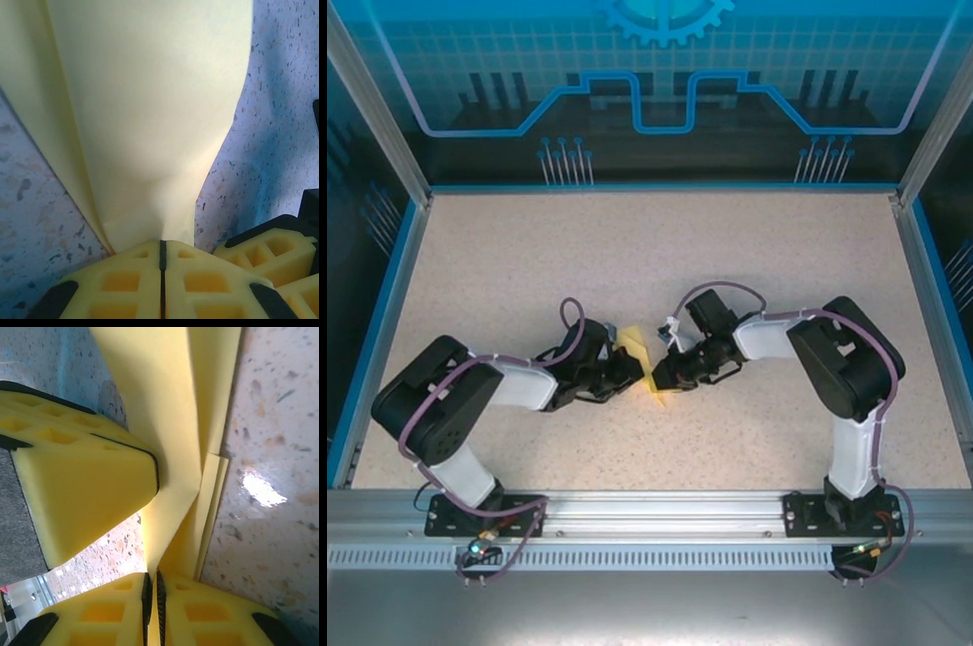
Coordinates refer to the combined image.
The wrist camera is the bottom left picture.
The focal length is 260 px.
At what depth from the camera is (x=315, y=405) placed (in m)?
0.05

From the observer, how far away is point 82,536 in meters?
0.07

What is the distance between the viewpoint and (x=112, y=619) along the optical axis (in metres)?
0.07

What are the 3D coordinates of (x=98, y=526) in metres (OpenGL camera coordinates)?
(-0.017, -0.011, -0.073)

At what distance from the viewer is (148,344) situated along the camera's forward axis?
0.07 metres

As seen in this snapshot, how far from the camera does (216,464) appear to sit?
0.222 ft

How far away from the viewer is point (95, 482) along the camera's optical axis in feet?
0.23

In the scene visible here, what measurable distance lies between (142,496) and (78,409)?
47 millimetres

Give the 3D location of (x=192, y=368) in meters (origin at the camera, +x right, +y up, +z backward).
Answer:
(0.008, 0.029, -0.064)

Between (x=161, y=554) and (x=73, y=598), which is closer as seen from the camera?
(x=73, y=598)

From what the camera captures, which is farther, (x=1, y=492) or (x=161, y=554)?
(x=161, y=554)

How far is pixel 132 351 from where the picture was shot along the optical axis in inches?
3.09

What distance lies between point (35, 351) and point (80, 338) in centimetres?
6.4

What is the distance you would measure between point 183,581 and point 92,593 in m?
0.03

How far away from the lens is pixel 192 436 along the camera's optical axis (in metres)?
0.07

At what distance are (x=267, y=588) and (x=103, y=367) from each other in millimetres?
95
